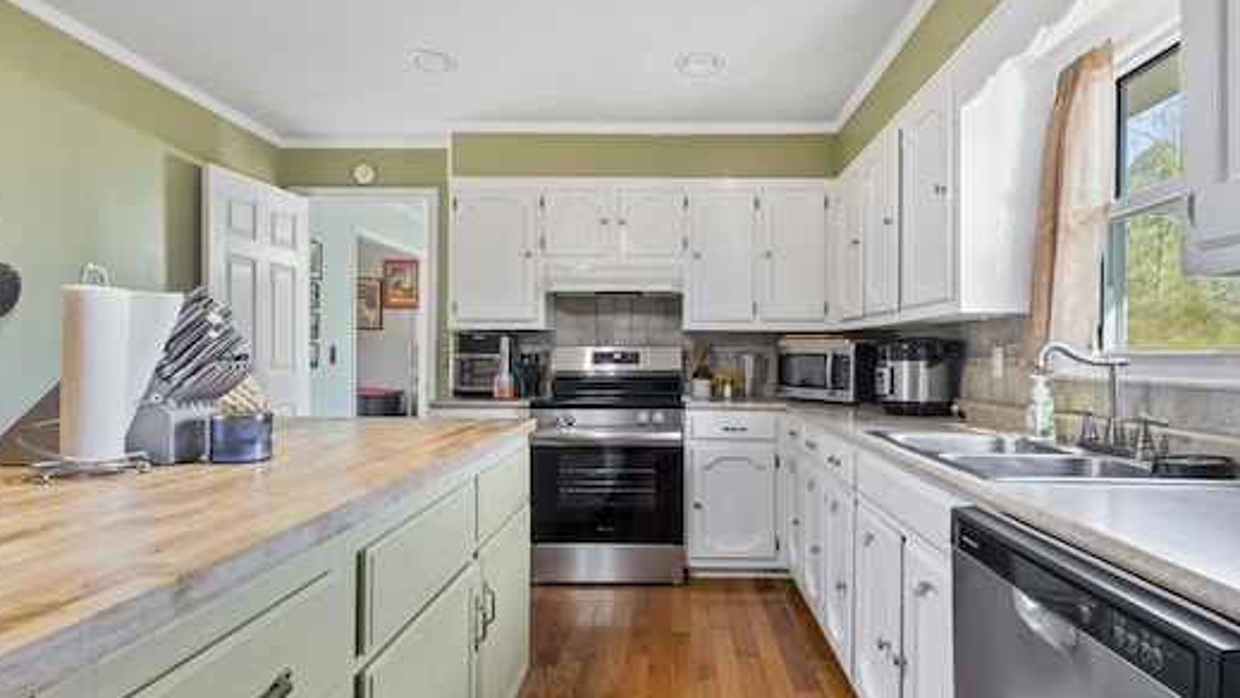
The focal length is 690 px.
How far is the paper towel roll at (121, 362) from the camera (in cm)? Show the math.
Endpoints: (107, 285), (107, 462)
Actual size ≈ 27.9 cm
Size in the image = 462 - 285 = 177 px
Distance from the camera = focal length * actual size / size in the image = 690 * 27.9 / 177 = 108.8 cm
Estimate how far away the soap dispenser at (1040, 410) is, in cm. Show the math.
Endpoints: (1040, 373), (1040, 440)
Actual size ≈ 18.5 cm
Size in the image = 440 - 373 = 67 px
Distance from the camera = focal length * actual size / size in the image = 690 * 18.5 / 67 = 190.5 cm
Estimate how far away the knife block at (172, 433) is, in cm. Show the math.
Endpoints: (126, 436), (206, 436)
Actual size ≈ 14.3 cm
Size in the image = 206 - 126 = 80 px
Distance from the camera = focal length * actual size / size in the image = 690 * 14.3 / 80 = 123.3 cm
